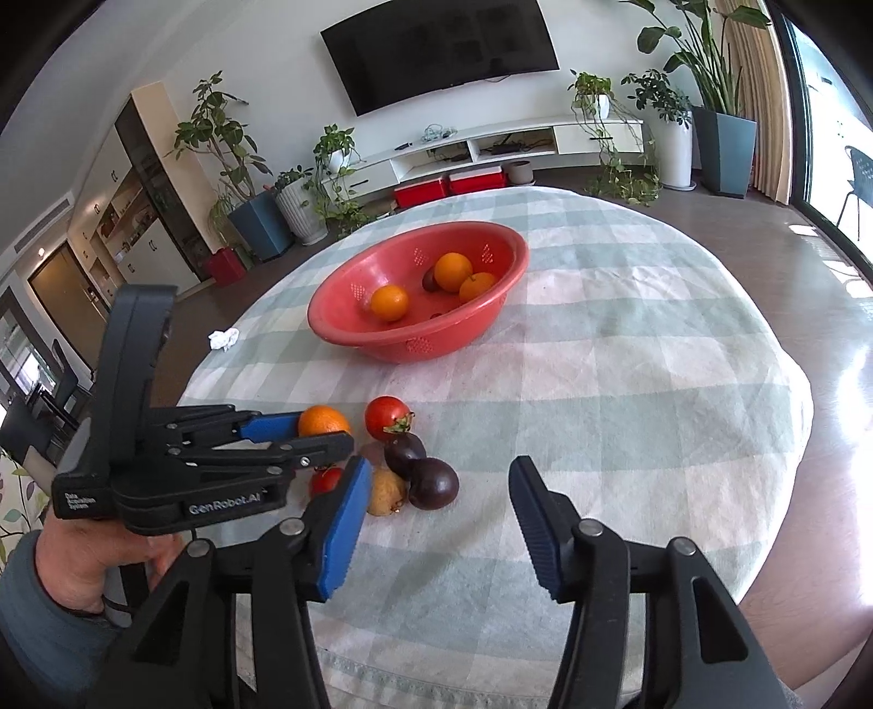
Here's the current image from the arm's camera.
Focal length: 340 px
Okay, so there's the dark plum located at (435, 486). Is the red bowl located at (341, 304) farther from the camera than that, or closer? farther
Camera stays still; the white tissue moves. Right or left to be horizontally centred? right
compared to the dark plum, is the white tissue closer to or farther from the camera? farther
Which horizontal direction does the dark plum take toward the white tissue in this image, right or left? left
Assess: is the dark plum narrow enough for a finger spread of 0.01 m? no
